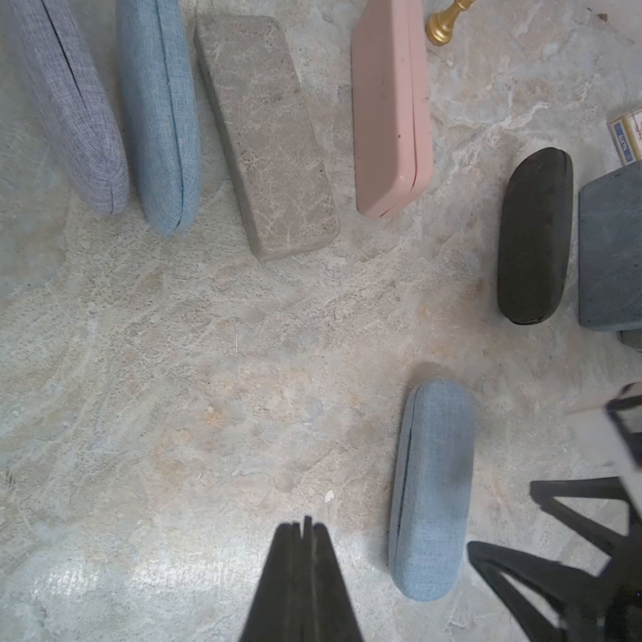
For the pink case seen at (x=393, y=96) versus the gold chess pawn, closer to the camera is the pink case.
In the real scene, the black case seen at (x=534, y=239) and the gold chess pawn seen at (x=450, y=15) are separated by 22 centimetres, point to point.
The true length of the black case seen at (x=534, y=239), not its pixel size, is 16 centimetres.
